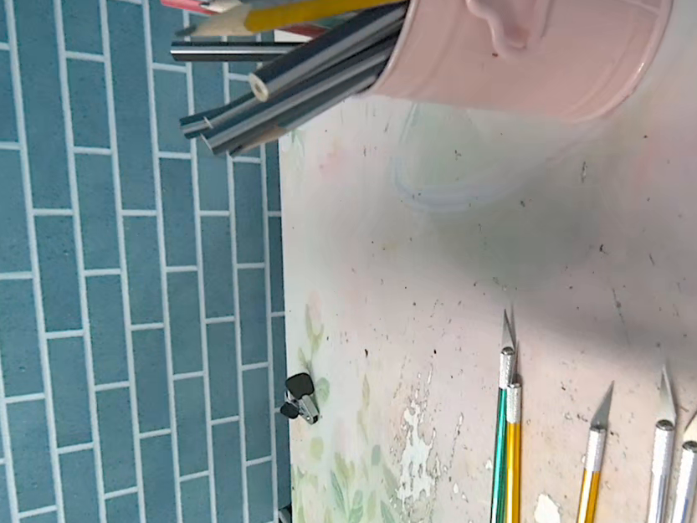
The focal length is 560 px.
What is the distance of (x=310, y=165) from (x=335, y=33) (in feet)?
1.450

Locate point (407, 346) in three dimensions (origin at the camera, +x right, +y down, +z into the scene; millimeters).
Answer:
(49, 63, 433)

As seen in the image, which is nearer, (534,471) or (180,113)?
(534,471)

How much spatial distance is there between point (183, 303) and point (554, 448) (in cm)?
54.1

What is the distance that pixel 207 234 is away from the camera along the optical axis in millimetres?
734

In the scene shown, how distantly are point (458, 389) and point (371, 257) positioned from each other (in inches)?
5.91

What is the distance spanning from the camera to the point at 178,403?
0.740 m

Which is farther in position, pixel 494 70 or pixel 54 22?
pixel 54 22

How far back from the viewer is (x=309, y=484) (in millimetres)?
680

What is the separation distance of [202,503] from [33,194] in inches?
15.61

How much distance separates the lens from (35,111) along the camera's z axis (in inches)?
25.75

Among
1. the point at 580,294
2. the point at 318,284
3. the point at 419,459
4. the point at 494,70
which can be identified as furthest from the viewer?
the point at 318,284

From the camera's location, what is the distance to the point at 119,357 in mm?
707

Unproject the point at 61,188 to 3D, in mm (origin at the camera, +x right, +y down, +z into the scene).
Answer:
(-296, -69, 669)

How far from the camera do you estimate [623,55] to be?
8.54 inches

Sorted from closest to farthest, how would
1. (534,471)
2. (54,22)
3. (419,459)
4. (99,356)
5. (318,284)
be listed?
(534,471), (419,459), (318,284), (54,22), (99,356)

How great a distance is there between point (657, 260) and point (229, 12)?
18.3cm

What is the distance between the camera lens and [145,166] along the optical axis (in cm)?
70.1

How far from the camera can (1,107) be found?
2.106 ft

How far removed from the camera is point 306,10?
0.165m

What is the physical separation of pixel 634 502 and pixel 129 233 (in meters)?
0.608

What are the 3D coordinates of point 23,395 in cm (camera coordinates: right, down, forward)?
(-34.2, 13.8, 67.1)

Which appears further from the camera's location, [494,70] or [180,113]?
[180,113]
